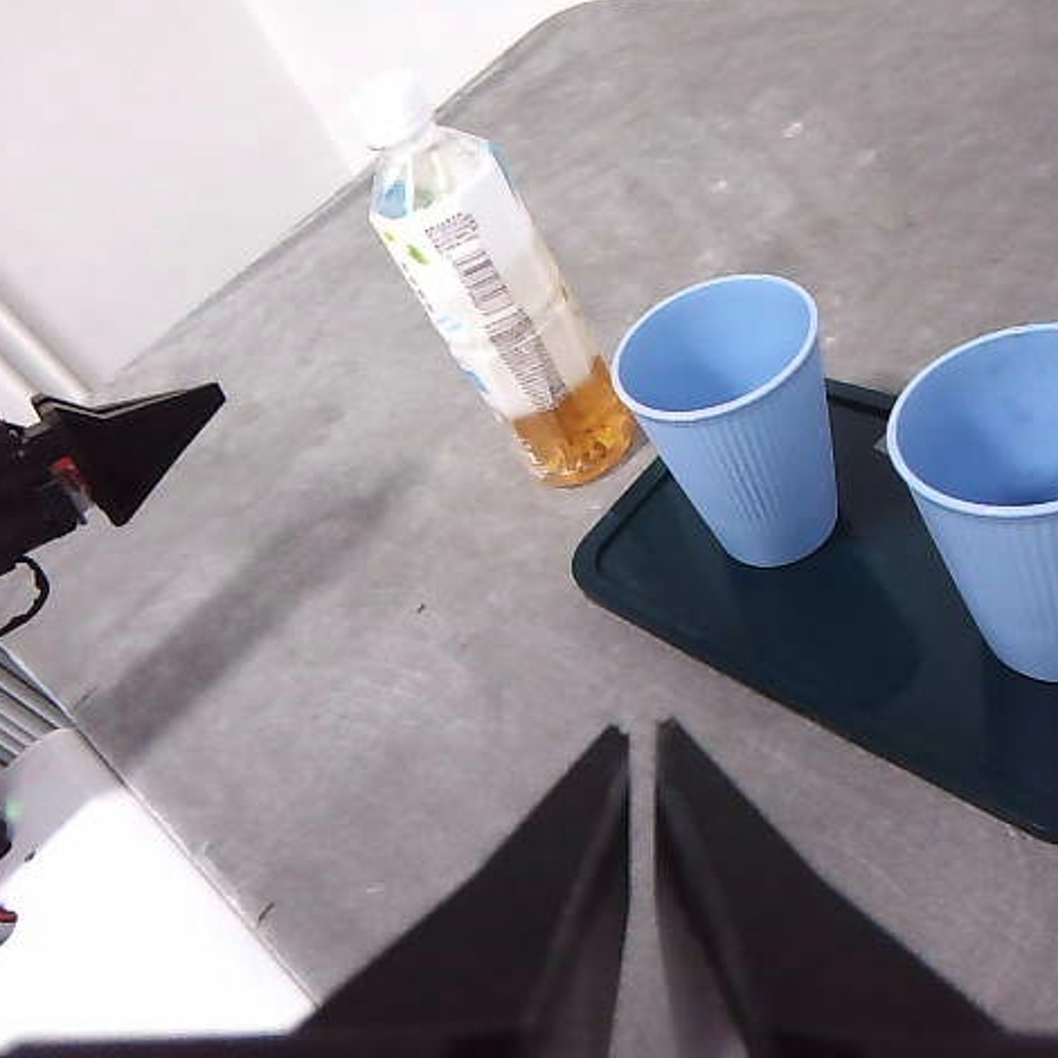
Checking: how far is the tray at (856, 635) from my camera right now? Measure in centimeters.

Depth: 40.4 cm.

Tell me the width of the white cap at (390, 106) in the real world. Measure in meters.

It's about 0.029 m across.

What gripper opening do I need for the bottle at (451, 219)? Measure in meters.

Around 0.060 m across.

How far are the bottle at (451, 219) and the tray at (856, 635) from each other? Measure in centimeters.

It's about 23.4 cm.

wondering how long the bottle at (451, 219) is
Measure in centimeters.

Best guess, 20.8 cm.

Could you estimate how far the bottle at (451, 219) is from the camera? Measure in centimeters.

Somewhere near 41.1 cm.

